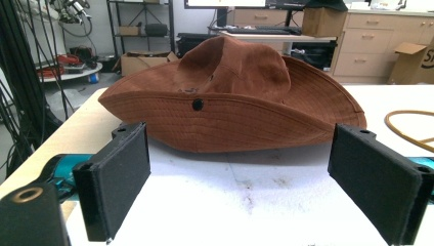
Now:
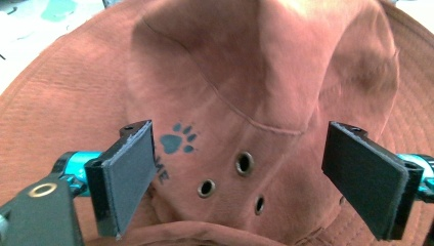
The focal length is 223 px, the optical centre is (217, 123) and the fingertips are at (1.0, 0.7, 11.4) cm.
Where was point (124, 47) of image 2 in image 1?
[172, 74]
